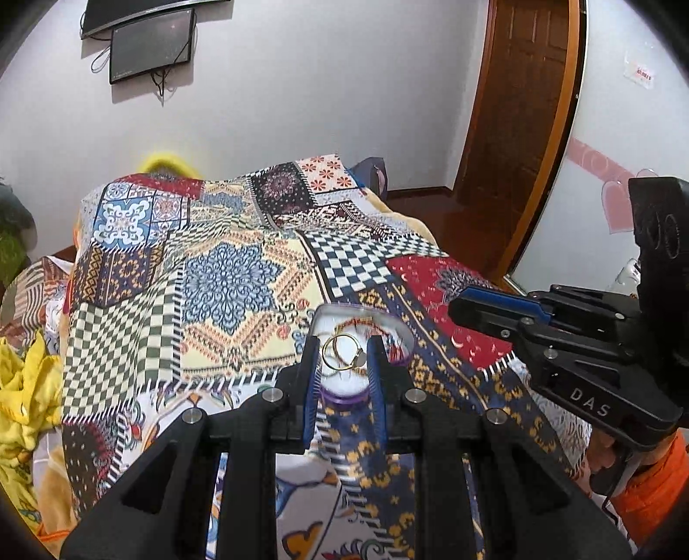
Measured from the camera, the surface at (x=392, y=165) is 1725 mm away.
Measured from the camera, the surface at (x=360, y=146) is 1516 mm away.
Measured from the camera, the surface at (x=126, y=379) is 193 mm away.
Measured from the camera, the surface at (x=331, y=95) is 1206 mm away.
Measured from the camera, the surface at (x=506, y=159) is 1487 mm away.
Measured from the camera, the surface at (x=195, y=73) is 797 mm away.
